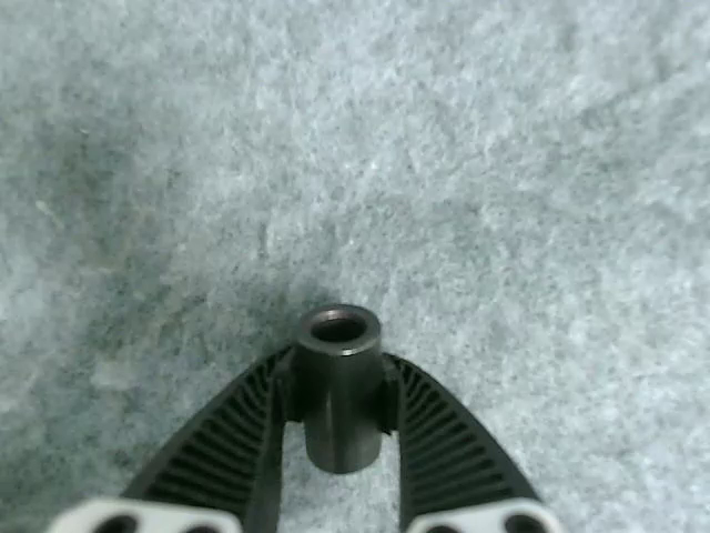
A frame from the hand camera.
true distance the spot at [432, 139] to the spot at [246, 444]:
9 centimetres
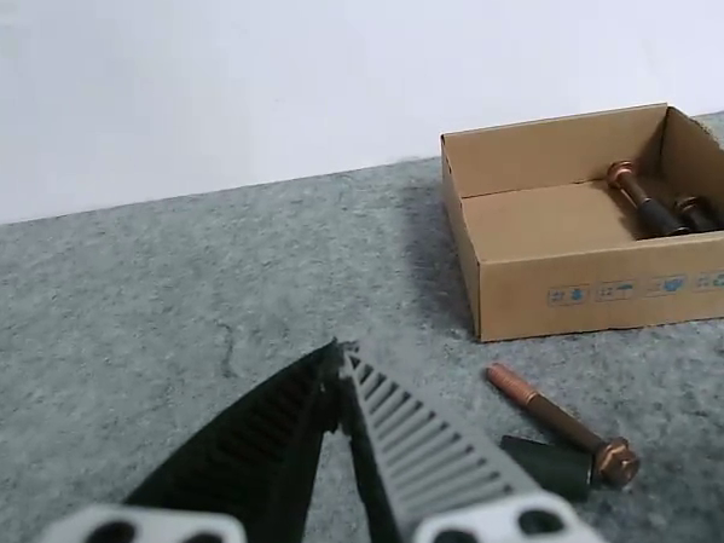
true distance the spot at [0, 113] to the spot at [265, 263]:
26 centimetres
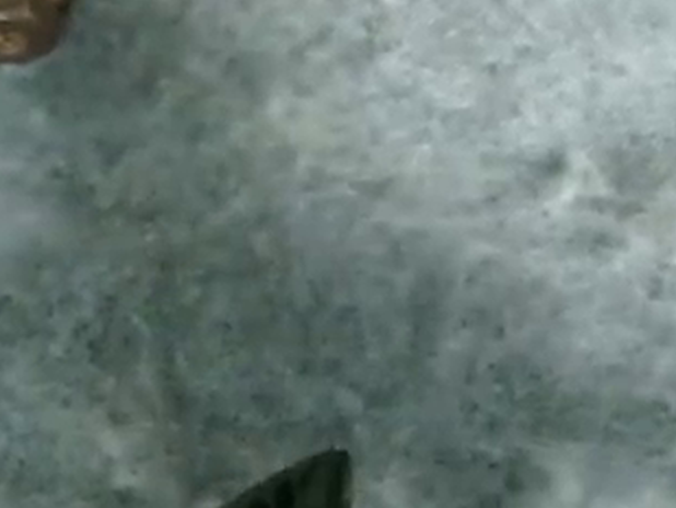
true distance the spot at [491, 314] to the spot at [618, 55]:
4 centimetres
